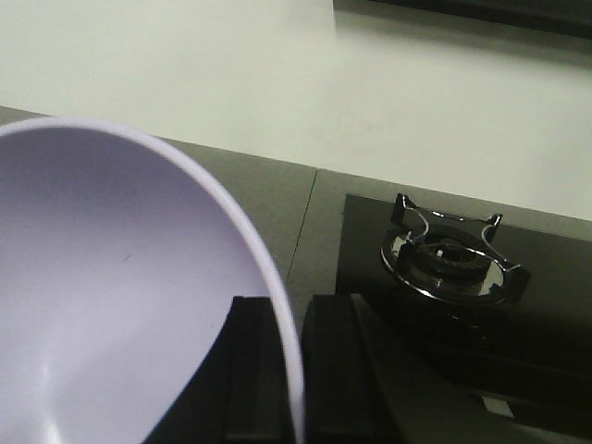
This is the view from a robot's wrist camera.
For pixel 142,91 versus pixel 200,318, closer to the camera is pixel 200,318.
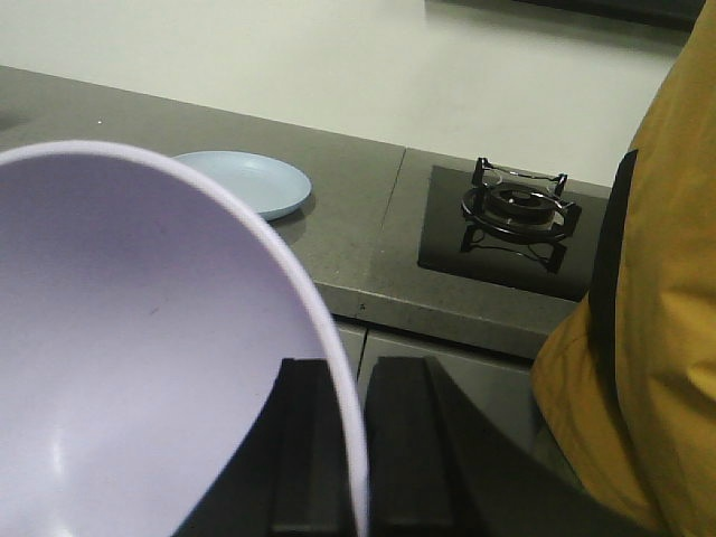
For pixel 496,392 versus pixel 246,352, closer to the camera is pixel 246,352.
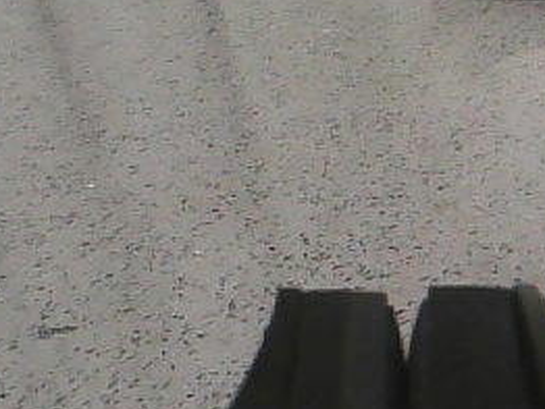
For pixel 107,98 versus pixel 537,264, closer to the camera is pixel 537,264.
